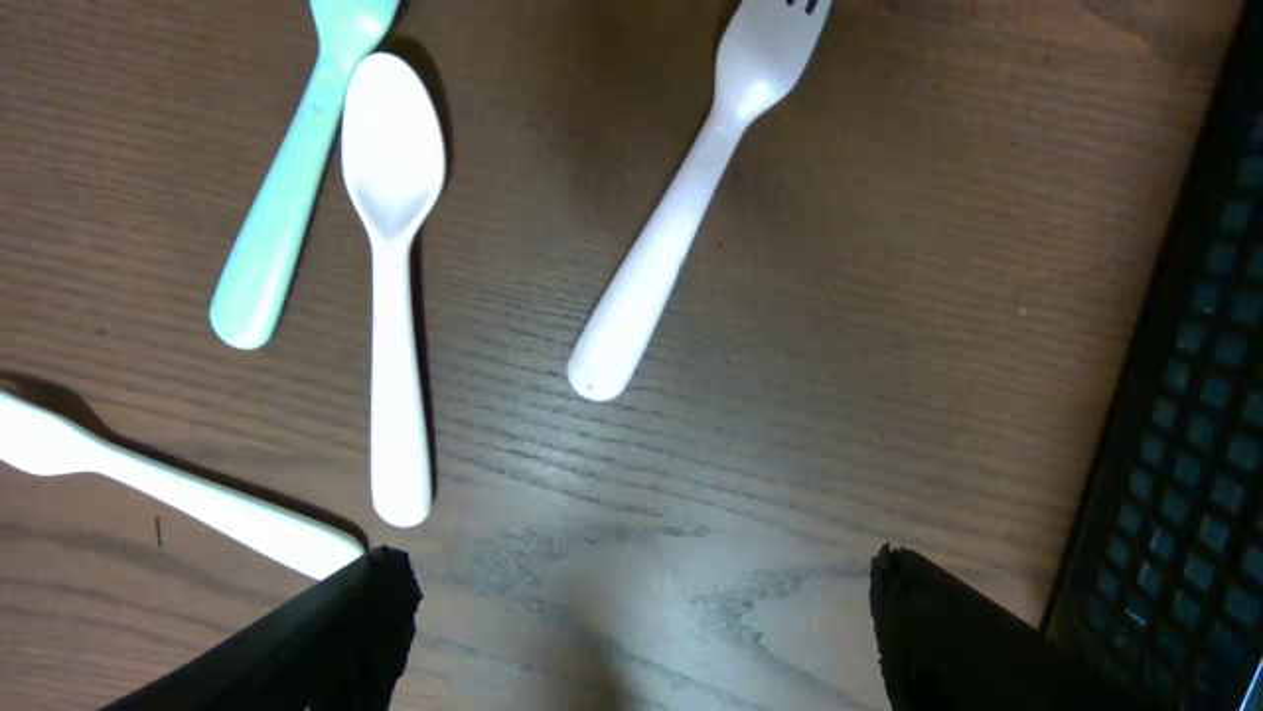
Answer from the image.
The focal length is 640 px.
Horizontally in the camera view, the space between the teal handle at (x=257, y=277) and the white handle at (x=620, y=326) lies on which side of the teal handle at (x=257, y=277), right or left?
Answer:
right
Suppose someone rolled the white handle at (x=620, y=326) directly at the teal handle at (x=257, y=277). Would it head toward the left or right of the photo?
Answer:
left
